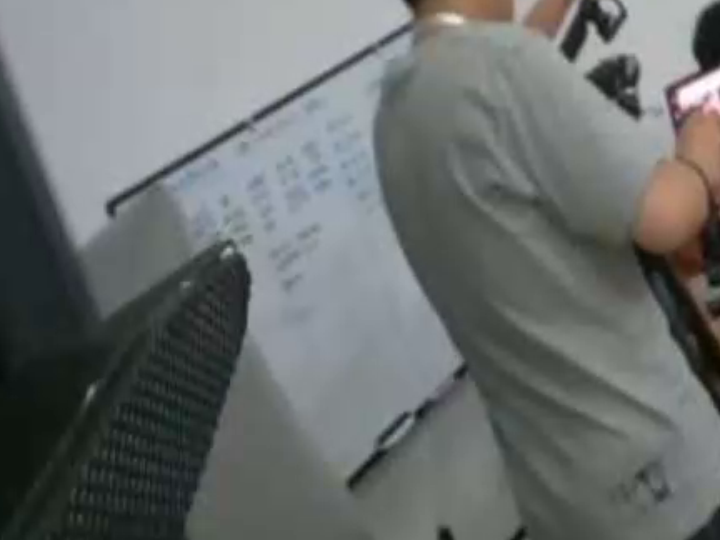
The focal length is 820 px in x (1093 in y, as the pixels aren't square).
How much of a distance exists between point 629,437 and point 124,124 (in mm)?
1815

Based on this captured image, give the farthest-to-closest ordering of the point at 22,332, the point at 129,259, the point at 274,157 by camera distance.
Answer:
the point at 274,157 > the point at 129,259 > the point at 22,332

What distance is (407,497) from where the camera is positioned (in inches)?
108.39

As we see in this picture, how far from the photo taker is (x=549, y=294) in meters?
1.05

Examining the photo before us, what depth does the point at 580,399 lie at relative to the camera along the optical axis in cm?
107.0

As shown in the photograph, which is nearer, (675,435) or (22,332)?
(22,332)

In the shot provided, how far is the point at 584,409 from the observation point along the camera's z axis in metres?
1.07

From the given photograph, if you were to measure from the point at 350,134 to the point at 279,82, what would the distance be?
0.27 meters

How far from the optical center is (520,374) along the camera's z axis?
3.621 feet

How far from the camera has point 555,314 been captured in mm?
1054

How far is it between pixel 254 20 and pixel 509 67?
1.77 meters

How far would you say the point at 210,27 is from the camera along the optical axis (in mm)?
2614

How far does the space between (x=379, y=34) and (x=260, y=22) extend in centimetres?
41.8

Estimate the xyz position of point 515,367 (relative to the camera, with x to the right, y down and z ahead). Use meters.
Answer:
(0.216, 0.102, 1.105)

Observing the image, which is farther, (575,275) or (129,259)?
(129,259)

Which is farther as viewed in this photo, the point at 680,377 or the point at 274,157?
the point at 274,157

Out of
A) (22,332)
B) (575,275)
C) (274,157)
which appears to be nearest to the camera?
(22,332)

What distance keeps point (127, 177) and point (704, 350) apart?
1732mm

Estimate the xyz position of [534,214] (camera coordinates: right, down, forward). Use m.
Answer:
(0.230, -0.052, 1.044)

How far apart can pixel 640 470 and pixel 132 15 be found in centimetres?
196.1

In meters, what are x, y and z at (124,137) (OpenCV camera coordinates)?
(-0.662, -0.289, 2.472)

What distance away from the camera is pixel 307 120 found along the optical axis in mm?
2555

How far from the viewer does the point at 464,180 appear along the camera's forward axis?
3.453 feet
